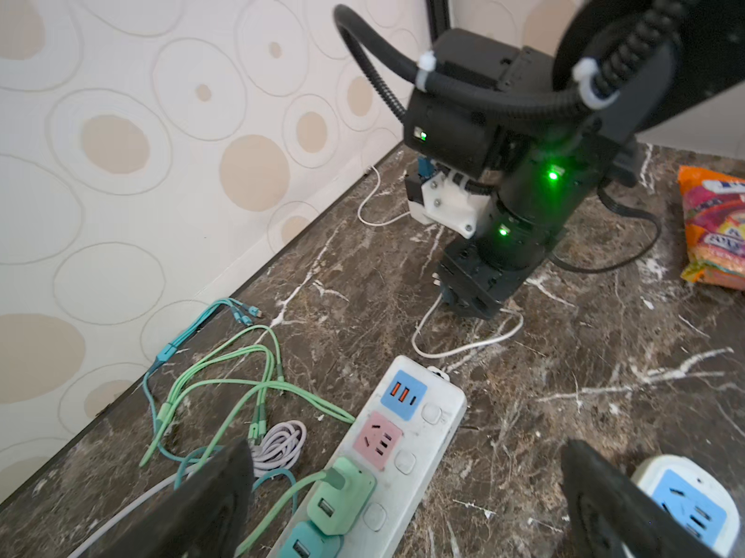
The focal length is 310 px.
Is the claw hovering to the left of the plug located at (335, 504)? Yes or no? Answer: no
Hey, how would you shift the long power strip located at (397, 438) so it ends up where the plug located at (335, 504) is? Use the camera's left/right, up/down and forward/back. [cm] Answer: left by 4.0cm, down by 1.4cm and back by 5.8cm
